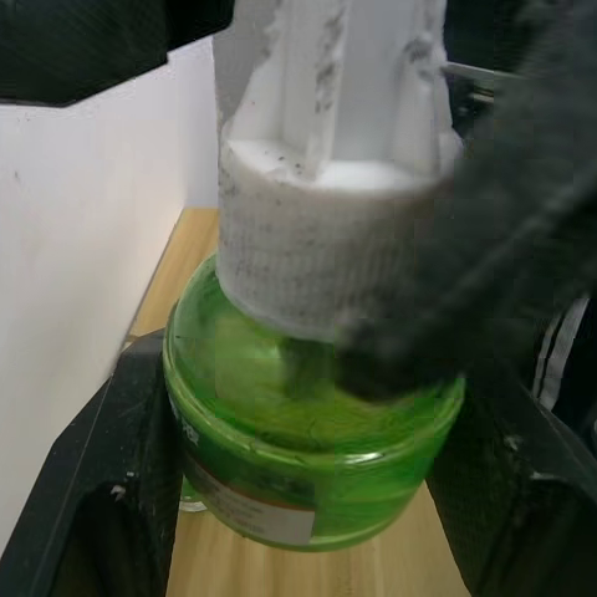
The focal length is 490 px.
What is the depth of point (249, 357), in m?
0.060
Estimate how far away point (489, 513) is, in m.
0.062
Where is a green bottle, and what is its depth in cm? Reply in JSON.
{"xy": [306, 467], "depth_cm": 5.8}
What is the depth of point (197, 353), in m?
0.064
